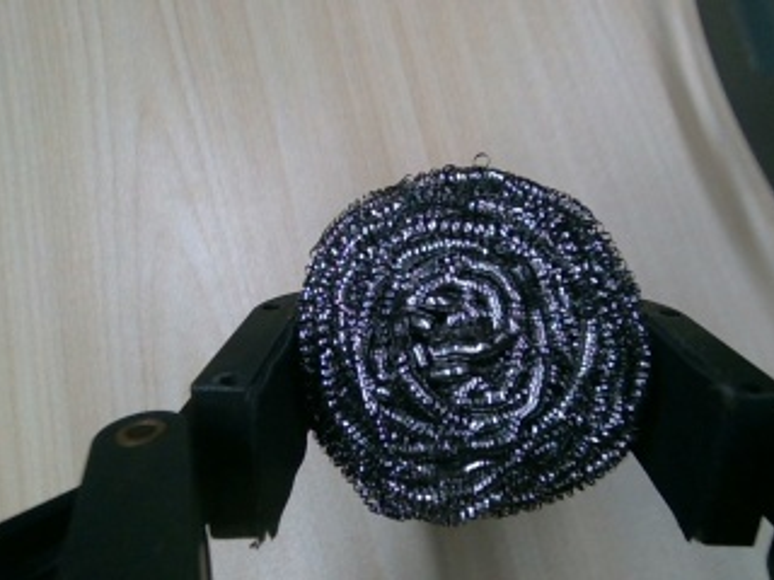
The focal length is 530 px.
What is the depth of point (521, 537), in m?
0.131
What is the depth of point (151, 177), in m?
0.155
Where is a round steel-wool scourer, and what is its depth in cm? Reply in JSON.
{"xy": [477, 351], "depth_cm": 6.5}
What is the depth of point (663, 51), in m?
0.153
